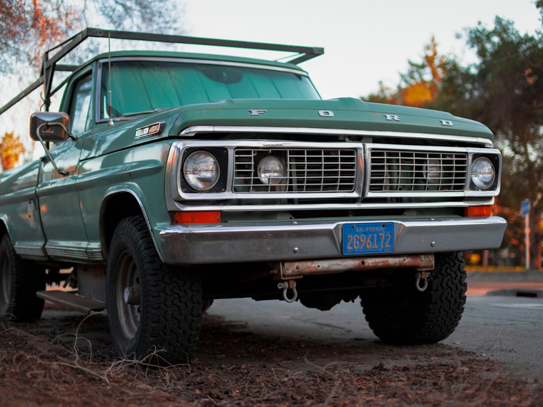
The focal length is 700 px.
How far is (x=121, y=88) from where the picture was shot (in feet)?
17.4

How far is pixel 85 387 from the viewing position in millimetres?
3353

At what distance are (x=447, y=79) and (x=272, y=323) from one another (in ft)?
62.1

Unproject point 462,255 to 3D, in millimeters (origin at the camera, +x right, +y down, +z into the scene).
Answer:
(1421, 387, 5202)

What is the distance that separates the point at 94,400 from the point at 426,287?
99.4 inches

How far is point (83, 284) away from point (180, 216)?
8.07 feet

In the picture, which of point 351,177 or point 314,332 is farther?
point 314,332

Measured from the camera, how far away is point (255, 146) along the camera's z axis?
3.89m

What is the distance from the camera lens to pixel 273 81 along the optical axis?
5879 mm

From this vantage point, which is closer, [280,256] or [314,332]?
[280,256]

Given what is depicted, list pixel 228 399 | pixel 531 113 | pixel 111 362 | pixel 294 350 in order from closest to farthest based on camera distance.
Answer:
pixel 228 399 < pixel 111 362 < pixel 294 350 < pixel 531 113

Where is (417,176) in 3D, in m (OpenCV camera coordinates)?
(0.94, -0.17, 4.48)

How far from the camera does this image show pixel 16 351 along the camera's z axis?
4457 millimetres

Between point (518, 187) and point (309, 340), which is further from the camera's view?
point (518, 187)

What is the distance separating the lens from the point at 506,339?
208 inches

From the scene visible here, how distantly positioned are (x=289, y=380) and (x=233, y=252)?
75 cm

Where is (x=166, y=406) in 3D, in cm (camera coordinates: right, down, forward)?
(-47, 90, 310)

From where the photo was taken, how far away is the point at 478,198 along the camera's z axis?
471 centimetres

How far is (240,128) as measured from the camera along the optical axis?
3862 millimetres

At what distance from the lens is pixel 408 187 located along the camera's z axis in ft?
14.7

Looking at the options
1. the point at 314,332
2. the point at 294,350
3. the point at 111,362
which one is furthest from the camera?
the point at 314,332

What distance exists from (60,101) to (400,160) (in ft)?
11.2

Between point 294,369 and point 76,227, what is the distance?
7.11ft
